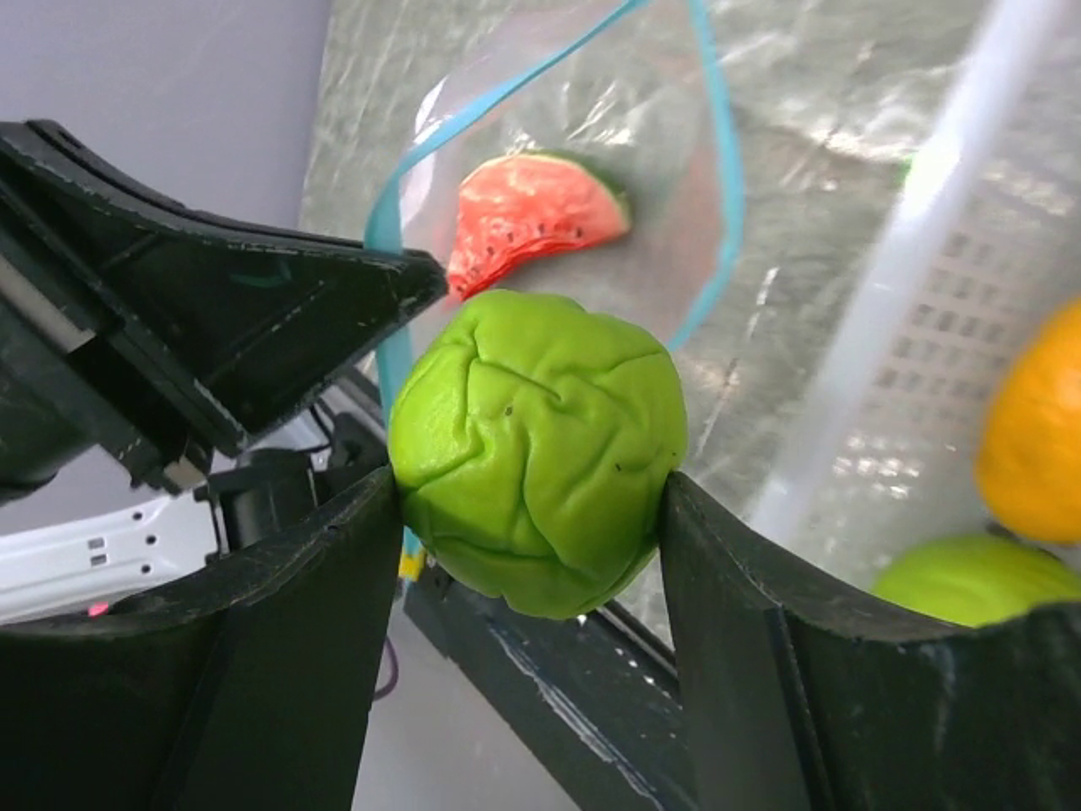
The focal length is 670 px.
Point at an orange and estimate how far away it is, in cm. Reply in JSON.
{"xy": [1031, 451], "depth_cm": 19.3}
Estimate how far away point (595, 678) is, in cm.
41.2
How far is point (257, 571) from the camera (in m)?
0.09
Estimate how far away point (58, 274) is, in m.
0.16
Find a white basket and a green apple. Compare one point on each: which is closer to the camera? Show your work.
White basket: pixel (973, 262), depth ≈ 18.9 cm
Green apple: pixel (537, 438), depth ≈ 12.2 cm
Comparison: 12.2 < 18.9
Closer: green apple
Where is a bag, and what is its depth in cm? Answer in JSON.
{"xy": [595, 80], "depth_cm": 38.6}
